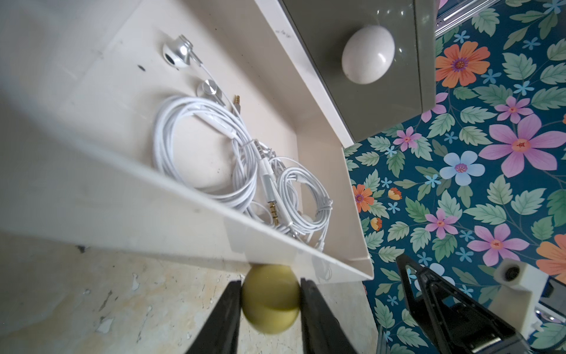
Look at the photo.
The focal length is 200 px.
Checking: how far is the spot at column 306, row 327 from my camera right now? No need to be exact. Answer: 72 millimetres
Where along the depth axis is the spot at column 127, row 295, counting from the camera? No need to be exact. Answer: 129 millimetres
Report the depth value at the spot at column 135, row 105. No need to be exact. Answer: 86 millimetres
The spot at column 375, row 10 vs the spot at column 381, row 212: is the first one farther from the camera? Reply YES or NO. Answer: NO
Find the distance between the spot at column 480, row 313 and the camera. No need to be exact. Answer: 191 millimetres
How far apart are the spot at column 443, row 254 and the spot at column 375, row 10 in real space, point to point? No need to be exact. Answer: 687 millimetres
What's the distance to the spot at column 443, row 254 from the camera position? No need to be exact. Answer: 562 millimetres
